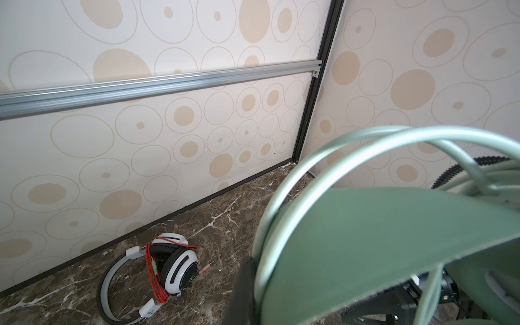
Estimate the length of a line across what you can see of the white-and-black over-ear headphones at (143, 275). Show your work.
Physical span ≈ 16.2 cm
Edge pixels: (125, 252), (164, 301)
Span in pixels = √((164 - 125)² + (301 - 252)²) = 63 px
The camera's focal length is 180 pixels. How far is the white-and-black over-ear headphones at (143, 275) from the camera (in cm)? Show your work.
Distance from the camera = focal length · physical span / span in pixels = 180 · 16.2 / 63 = 46.3 cm
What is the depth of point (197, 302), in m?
0.47
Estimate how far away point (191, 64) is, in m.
0.46
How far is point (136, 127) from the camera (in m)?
0.46
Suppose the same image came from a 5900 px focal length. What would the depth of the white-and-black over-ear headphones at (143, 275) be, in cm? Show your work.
Distance from the camera = focal length · physical span / span in pixels = 5900 · 16.2 / 63 = 1517.1 cm
